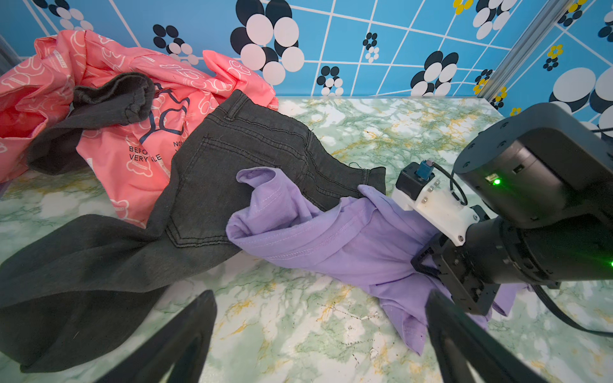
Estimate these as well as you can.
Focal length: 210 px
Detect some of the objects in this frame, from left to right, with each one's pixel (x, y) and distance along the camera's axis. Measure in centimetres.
black jeans: [71, 296]; 17.5 cm
pink printed shirt: [132, 162]; 29.5 cm

